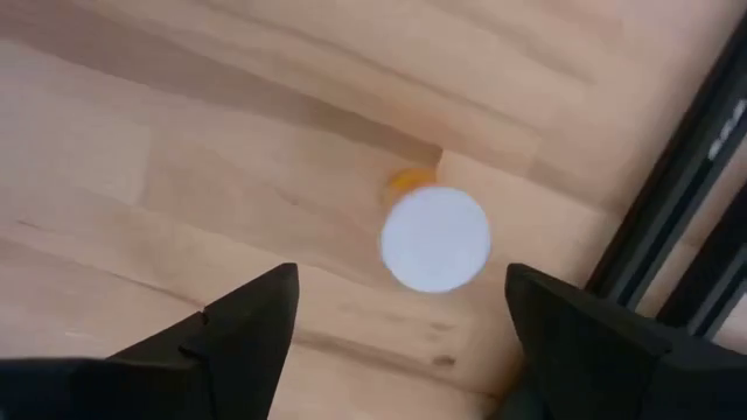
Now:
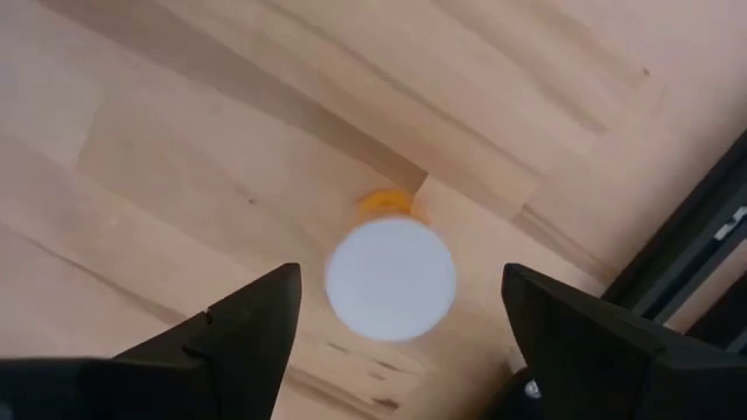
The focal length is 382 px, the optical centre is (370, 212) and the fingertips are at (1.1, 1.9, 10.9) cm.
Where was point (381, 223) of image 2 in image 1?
[416, 196]
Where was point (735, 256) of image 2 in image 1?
[731, 168]
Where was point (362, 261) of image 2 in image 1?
[410, 228]
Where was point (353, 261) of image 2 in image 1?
[403, 230]
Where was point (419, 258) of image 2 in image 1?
[458, 215]
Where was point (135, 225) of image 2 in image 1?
[202, 245]
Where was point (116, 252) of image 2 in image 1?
[188, 271]
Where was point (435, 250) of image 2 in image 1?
[468, 207]
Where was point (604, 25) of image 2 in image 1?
out of view
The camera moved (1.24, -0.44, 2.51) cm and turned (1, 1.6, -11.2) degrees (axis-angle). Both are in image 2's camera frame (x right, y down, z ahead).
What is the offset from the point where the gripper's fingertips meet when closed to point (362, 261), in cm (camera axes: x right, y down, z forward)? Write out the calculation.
Same point in image 1: (410, 228)
Lens distortion: small
Corrected for the turn = (410, 228) rotated by (-1, -1.6, 11.2) degrees = (395, 241)
Shift in x = 395 - 362 = 33 px
Pixels from centre = 395 - 370 = 25 px
Depth = (focal length * move right - pixels from centre * move ahead) / shift = (382 * 1.24 - 25 * 2.51) / 33 = (473.68 - 62.75) / 33 = 410.93 / 33 = 12.5 cm
Right of the camera = (x - centre x) * depth / focal length = (362 - 370) * 12.5 / 382 = -0.3 cm
Down from the camera = (y - centre y) * depth / focal length = (261 - 212) * 12.5 / 382 = 1.6 cm
Offset = (right, down, depth) - fingertips = (-0.3, 1.6, 12.5) - (1.1, 1.9, 10.9) = (-1.4, -0.3, 1.6) cm
Between the fingers? no
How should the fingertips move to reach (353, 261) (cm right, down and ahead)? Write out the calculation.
Same point in image 1: (403, 230)
Lens distortion: small
Corrected for the turn = (403, 230) rotated by (-1, -1.6, 11.2) degrees = (388, 242)
Shift in x = 388 - 353 = 35 px
Pixels from centre = 388 - 370 = 18 px
Depth = (focal length * move right - pixels from centre * move ahead) / shift = (382 * 1.24 - 18 * 2.51) / 35 = (473.68 - 45.18) / 35 = 428.5 / 35 = 12.2 cm
Right of the camera = (x - centre x) * depth / focal length = (353 - 370) * 12.2 / 382 = -0.5 cm
Down from the camera = (y - centre y) * depth / focal length = (261 - 212) * 12.2 / 382 = 1.6 cm
Offset = (right, down, depth) - fingertips = (-0.5, 1.6, 12.2) - (1.1, 1.9, 10.9) = (-1.6, -0.3, 1.3) cm
Between the fingers? maybe
